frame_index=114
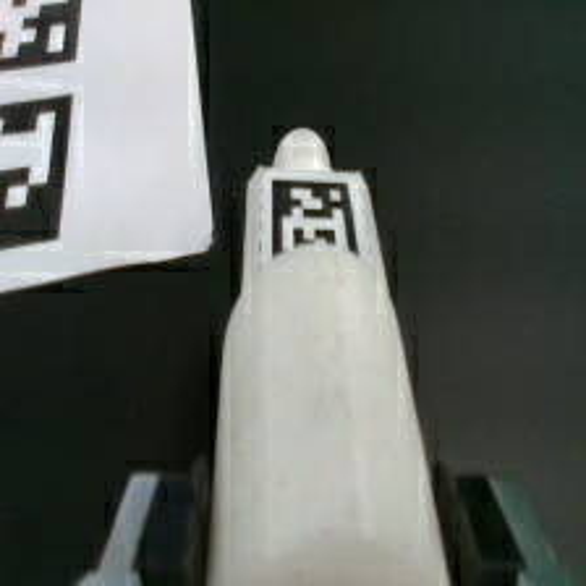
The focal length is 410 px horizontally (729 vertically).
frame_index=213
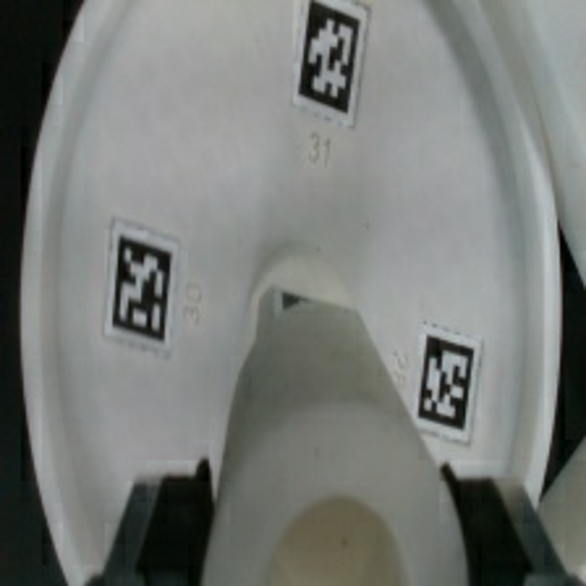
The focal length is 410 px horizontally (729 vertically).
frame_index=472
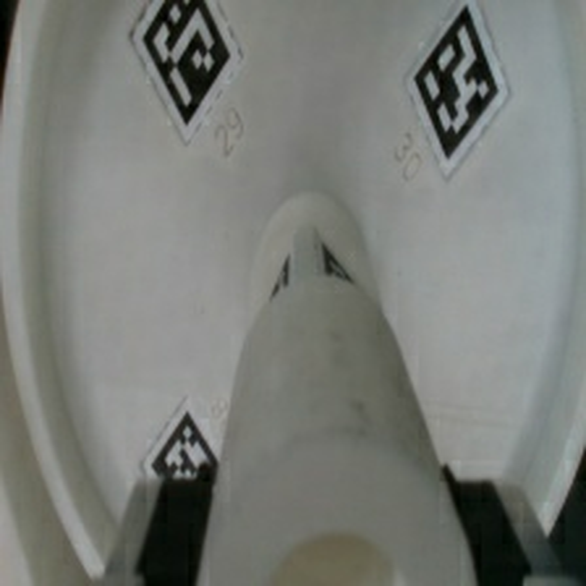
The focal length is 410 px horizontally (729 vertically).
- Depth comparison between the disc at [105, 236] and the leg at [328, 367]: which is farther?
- Between the disc at [105, 236] and the leg at [328, 367], the greater distance from the camera belongs to the disc.
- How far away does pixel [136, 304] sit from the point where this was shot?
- The range from the camera to pixel [136, 304] is 0.15 m.
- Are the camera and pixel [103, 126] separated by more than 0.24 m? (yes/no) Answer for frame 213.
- No.
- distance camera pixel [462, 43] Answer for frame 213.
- The camera sees pixel [462, 43] at a depth of 0.15 m.
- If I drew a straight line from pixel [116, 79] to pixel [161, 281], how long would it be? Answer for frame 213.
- The straight-line distance between pixel [116, 79] and pixel [161, 281] is 0.04 m.
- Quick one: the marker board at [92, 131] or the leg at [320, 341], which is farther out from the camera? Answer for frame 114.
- Of the two, the leg at [320, 341] and the marker board at [92, 131], the farther is the marker board.
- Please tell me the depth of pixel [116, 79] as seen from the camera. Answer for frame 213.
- In camera coordinates, pixel [116, 79] has a depth of 0.15 m.
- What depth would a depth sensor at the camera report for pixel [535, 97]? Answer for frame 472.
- The camera is separated from pixel [535, 97] by 0.14 m.
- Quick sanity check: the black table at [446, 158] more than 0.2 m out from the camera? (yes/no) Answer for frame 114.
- No.
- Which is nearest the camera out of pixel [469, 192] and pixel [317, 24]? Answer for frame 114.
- Of pixel [469, 192] and pixel [317, 24], nearest the camera position is pixel [469, 192].
